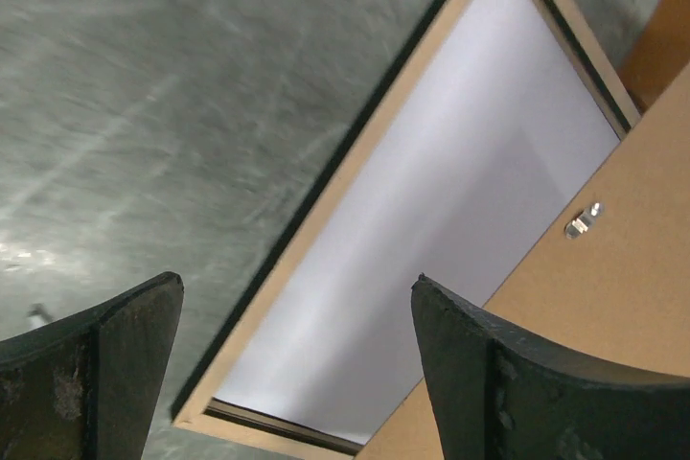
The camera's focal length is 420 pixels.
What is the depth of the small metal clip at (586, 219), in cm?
20.1
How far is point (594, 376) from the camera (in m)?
0.062
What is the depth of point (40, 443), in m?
0.072
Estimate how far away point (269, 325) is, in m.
0.324
